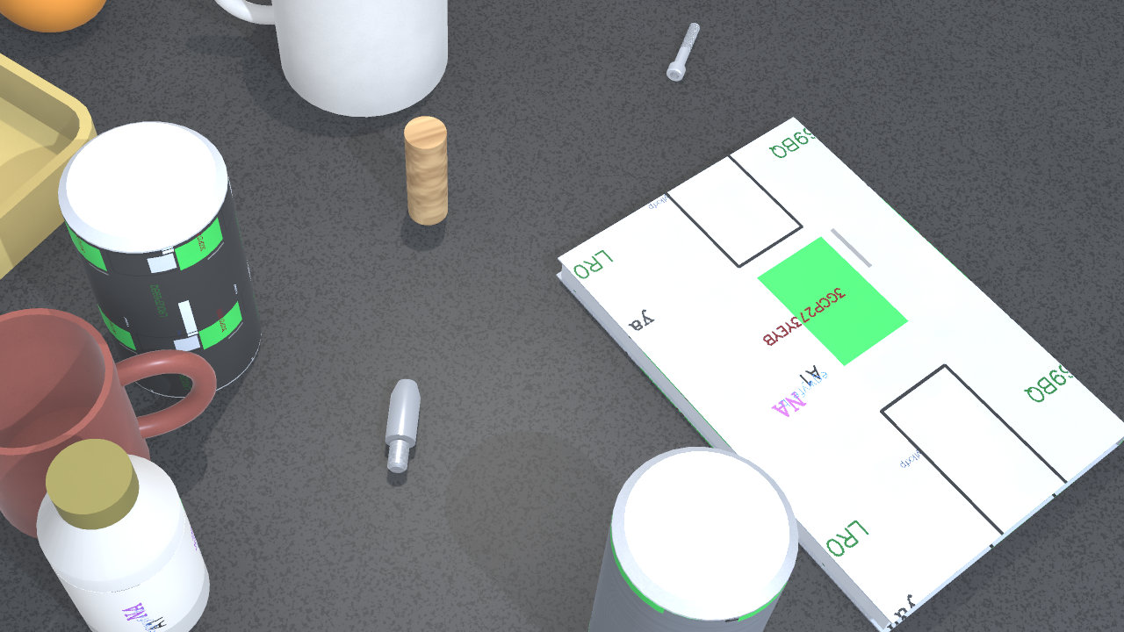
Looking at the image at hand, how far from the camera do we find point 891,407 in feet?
2.132

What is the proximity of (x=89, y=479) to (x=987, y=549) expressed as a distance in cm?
38.1

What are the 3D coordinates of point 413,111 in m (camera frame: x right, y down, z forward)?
(-0.079, -0.108, 0.749)

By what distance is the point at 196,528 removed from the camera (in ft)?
2.013

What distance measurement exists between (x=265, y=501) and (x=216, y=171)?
150 mm

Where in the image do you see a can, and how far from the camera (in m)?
(695, 547), 0.490 m

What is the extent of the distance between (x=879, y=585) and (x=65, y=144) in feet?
1.482

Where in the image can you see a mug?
(65, 390)

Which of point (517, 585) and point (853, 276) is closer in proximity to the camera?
point (517, 585)

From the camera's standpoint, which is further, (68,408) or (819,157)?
(819,157)

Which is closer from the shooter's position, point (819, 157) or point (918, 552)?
point (918, 552)

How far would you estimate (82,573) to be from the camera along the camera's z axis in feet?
1.700

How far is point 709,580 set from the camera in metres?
0.484

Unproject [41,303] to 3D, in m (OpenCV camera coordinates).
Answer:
(-0.246, -0.006, 0.671)

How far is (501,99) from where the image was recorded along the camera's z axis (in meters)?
0.757

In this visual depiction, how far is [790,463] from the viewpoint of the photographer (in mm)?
631

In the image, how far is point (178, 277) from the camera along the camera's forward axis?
56.9 centimetres

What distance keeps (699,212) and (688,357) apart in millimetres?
85

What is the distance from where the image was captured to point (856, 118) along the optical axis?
765 millimetres
